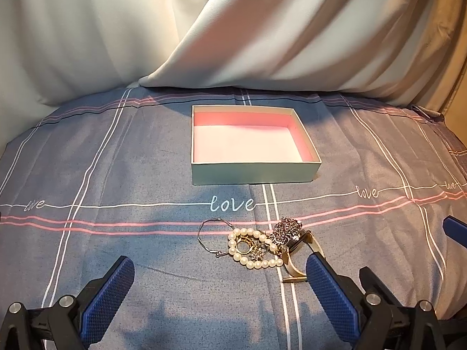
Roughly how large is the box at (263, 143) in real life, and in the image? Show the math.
Real span ≈ 21.3 cm
Endpoints: (191, 145), (312, 142)
Apparent span = √((312 - 191)² + (145 - 142)²) = 121 px
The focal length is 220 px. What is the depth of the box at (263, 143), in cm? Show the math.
Distance = focal length × real span / apparent span = 220 × 21.3 / 121 = 38.7 cm
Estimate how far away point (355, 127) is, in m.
0.43
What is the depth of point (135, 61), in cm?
43.0
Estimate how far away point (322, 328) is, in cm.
19.2
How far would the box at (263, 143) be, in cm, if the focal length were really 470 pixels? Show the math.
Distance = focal length × real span / apparent span = 470 × 21.3 / 121 = 82.7 cm
